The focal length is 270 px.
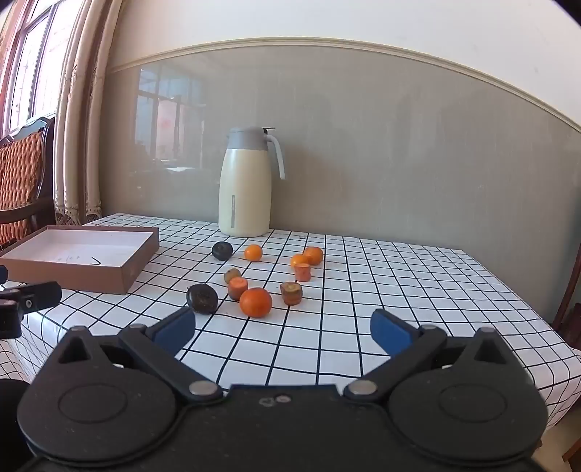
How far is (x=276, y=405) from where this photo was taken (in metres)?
0.052

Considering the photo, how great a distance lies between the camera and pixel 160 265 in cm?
47.2

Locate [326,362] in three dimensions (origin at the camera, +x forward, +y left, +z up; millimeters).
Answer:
(270, -46, -124)

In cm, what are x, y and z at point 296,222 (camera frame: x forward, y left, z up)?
(76.3, -3.6, 6.9)

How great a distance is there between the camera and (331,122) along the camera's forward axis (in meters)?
0.671

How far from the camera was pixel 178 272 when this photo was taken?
0.454 meters

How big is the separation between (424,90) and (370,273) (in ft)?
1.808

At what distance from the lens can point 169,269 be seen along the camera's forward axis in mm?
463

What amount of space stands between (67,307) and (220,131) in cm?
61.7

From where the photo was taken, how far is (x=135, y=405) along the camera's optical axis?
0.149ft

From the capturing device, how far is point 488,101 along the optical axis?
0.557m

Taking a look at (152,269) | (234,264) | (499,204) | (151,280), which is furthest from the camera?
(499,204)

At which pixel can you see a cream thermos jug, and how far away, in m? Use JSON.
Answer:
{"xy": [247, 185], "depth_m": 0.624}

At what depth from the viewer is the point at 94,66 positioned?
0.613 metres

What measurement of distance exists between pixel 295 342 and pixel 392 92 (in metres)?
0.684

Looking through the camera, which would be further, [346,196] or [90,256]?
[346,196]

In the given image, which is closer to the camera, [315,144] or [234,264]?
[234,264]

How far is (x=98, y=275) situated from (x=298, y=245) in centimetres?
43.9
